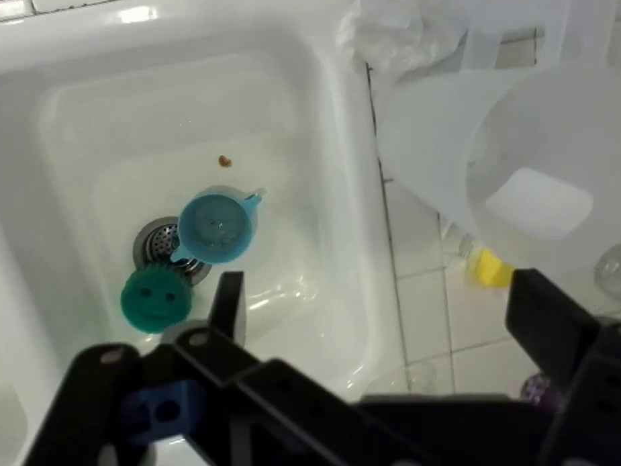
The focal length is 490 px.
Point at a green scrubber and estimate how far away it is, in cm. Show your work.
Position in the image: (155, 299)
Endpoints: (123, 315), (186, 280)
Span in the image = √((186 − 123)² + (315 − 280)²) = 72 px
True span ≈ 10.0 cm
Depth = focal length × true span / span in the image = 490 × 10.0 / 72 = 68.1 cm
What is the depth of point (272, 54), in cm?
56.7
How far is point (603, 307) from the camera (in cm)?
63.7
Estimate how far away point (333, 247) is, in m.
0.600
